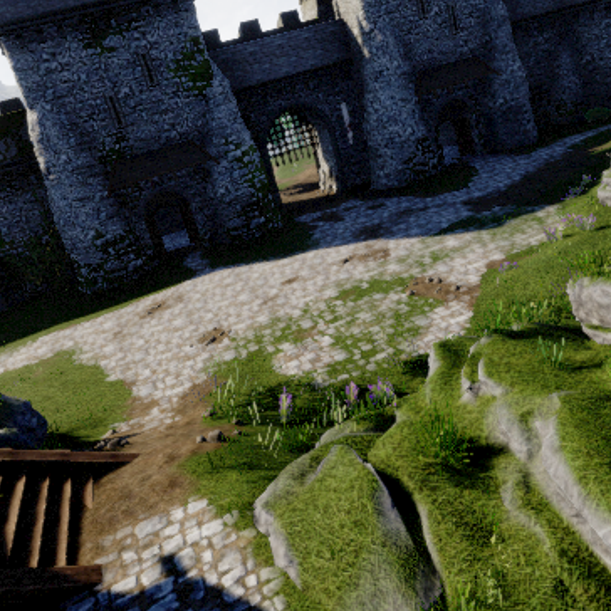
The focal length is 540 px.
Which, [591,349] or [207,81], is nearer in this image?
[591,349]

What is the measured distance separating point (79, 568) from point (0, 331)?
2217 cm

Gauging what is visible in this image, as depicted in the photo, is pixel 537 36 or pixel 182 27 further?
pixel 537 36

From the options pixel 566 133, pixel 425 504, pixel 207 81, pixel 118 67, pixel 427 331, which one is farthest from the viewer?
pixel 566 133

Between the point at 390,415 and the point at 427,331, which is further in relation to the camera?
the point at 427,331

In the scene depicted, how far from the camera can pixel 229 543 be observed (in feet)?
26.7

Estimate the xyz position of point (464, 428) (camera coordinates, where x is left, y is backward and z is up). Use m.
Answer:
(-2.39, -8.44, -1.80)

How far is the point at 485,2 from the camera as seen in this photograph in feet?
109

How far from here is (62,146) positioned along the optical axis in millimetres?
26816

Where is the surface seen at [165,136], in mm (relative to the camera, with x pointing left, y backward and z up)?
(7854, -28962, 9526)

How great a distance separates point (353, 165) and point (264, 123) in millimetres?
7092

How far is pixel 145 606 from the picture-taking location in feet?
24.7

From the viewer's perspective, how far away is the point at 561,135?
35.9m

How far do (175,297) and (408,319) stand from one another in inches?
463

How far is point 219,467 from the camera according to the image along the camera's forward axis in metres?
10.2

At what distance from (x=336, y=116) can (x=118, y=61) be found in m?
14.7

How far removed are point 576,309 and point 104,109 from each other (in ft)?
84.0

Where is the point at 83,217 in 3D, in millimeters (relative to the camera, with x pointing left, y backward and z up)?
(11795, -27854, 4776)

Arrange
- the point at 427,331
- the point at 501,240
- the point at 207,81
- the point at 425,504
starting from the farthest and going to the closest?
the point at 207,81
the point at 501,240
the point at 427,331
the point at 425,504

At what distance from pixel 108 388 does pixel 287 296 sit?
7.28 meters

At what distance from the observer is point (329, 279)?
21561 mm

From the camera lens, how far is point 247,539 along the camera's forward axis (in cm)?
809

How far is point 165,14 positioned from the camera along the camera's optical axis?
88.5 feet
